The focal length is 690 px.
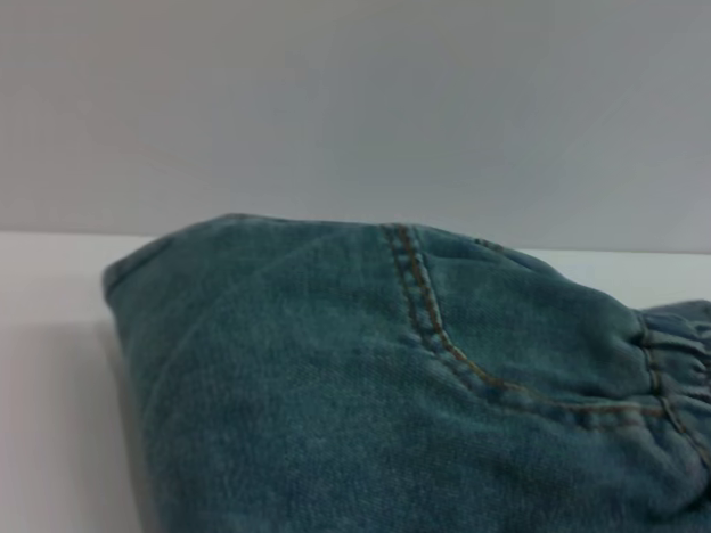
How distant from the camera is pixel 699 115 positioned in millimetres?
425

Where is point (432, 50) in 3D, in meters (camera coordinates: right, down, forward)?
(0.036, -0.102, 0.330)

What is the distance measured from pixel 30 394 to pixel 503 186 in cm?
26.7

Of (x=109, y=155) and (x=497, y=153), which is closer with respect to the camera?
(x=109, y=155)

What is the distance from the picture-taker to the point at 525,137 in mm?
381

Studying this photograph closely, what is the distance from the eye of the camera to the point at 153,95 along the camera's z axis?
28.8cm

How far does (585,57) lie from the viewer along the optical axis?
369mm

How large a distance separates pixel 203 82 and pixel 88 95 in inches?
1.81

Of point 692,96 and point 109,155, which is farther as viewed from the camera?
point 692,96

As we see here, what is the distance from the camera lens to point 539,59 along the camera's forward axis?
0.358 m

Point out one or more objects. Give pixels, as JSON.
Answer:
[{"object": "shorts", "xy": [336, 428]}, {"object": "gathered waist", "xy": [677, 360]}]

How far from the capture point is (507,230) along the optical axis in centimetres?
41.2

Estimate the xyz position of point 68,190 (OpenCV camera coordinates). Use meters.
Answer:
(-0.120, -0.032, 0.293)

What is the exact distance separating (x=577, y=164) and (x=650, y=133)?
51 mm

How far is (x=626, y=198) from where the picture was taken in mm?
441

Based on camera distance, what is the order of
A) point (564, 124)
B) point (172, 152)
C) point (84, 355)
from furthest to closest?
point (564, 124), point (172, 152), point (84, 355)

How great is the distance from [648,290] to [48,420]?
1.101 feet

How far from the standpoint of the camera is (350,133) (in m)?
0.334
